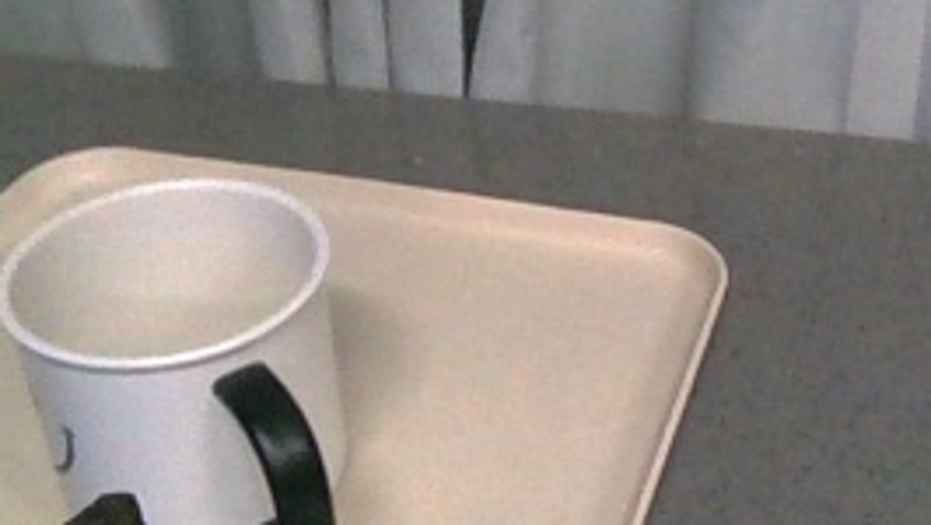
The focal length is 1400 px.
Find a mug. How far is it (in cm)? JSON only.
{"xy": [166, 309], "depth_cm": 45.8}
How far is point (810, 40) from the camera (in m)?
0.627
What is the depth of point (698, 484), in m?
0.454
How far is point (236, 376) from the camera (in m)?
0.380
